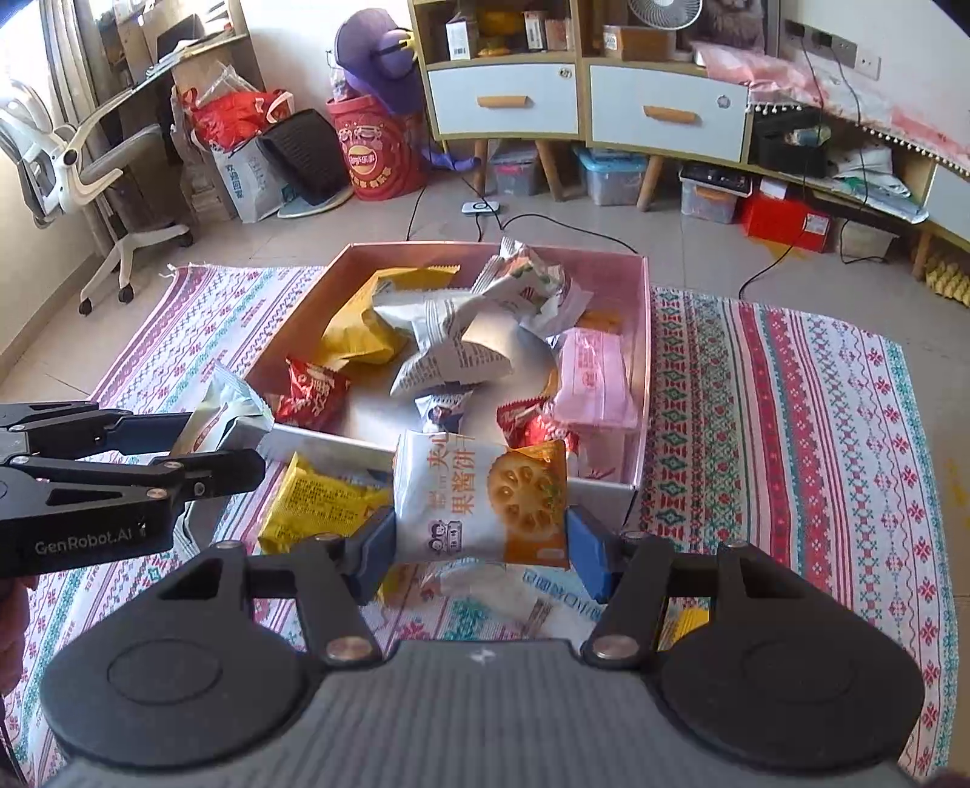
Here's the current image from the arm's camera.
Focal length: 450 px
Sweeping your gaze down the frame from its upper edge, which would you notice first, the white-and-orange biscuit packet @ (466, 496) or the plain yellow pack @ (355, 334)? the plain yellow pack
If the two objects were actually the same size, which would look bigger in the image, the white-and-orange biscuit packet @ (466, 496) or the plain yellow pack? the white-and-orange biscuit packet
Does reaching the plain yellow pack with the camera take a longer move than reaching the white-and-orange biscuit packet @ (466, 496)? yes
